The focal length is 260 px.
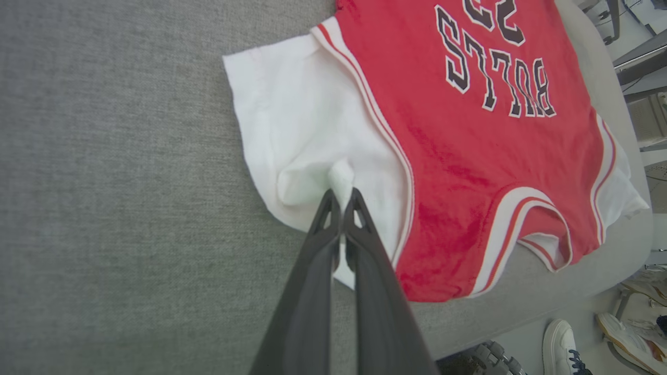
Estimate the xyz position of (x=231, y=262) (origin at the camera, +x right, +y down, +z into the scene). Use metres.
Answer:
(-0.046, 0.039, 0.116)

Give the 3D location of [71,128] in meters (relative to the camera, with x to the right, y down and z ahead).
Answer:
(-0.101, -0.019, 0.094)

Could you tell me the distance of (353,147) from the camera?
0.437 ft

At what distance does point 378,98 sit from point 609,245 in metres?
0.375

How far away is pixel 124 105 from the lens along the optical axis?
102mm

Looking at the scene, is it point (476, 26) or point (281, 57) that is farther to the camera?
point (476, 26)

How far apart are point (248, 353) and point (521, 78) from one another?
0.305m

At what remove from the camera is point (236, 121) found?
0.121 m

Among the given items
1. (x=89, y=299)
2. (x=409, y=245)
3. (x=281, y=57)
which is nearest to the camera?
(x=89, y=299)

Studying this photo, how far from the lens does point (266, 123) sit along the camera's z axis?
0.124m

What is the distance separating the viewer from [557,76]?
10.72 inches

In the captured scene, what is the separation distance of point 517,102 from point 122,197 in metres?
0.288

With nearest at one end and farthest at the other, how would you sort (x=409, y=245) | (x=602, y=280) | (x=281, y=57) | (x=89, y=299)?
(x=89, y=299)
(x=281, y=57)
(x=409, y=245)
(x=602, y=280)

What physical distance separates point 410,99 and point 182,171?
13.6 centimetres

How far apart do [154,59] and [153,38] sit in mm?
10

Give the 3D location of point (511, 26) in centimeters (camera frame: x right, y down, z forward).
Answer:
(17.5, -14.8, 23.9)

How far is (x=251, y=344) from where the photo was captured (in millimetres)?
120

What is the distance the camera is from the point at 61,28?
0.095 metres

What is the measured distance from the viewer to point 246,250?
119 mm

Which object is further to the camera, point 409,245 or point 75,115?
point 409,245

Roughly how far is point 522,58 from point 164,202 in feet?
1.051

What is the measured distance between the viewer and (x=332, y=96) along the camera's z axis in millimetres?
138
